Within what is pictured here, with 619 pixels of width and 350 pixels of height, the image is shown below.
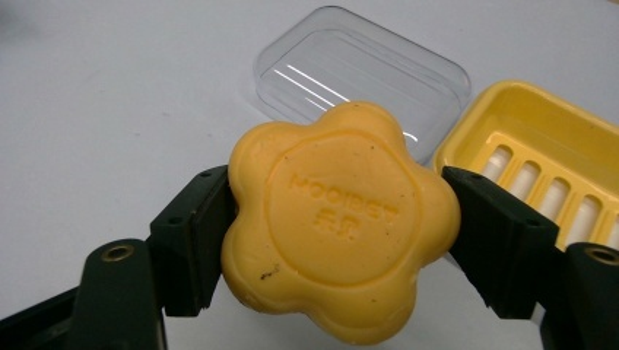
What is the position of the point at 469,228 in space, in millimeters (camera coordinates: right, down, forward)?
(41, 14, 81)

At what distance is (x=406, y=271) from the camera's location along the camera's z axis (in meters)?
0.069

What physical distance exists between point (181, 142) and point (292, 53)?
107 mm

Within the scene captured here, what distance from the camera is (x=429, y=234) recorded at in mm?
72

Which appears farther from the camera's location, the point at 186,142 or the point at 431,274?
the point at 186,142

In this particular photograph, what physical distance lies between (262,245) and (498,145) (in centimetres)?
18.0

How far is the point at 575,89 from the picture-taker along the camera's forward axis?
229 millimetres

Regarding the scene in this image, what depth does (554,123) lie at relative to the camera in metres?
0.181

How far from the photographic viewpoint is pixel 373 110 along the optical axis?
0.082 m

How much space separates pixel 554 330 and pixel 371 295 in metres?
0.036

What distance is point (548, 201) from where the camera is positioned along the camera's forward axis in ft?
0.587

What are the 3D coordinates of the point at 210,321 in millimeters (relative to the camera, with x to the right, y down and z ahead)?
(-47, 71, 151)

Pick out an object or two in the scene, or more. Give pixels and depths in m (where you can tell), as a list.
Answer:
- flower-shaped orange soap bar [339, 234]: 0.070 m
- clear lid [343, 69]
- slotted yellow plastic tray [543, 168]: 0.186 m
- yellow soap dish [540, 139]: 0.188 m

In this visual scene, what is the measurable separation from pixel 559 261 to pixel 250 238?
0.066 meters

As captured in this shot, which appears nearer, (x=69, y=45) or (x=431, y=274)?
(x=431, y=274)

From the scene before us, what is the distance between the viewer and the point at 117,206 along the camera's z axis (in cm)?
17.9

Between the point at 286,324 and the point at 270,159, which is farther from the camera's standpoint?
the point at 286,324

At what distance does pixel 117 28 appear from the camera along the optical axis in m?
0.253
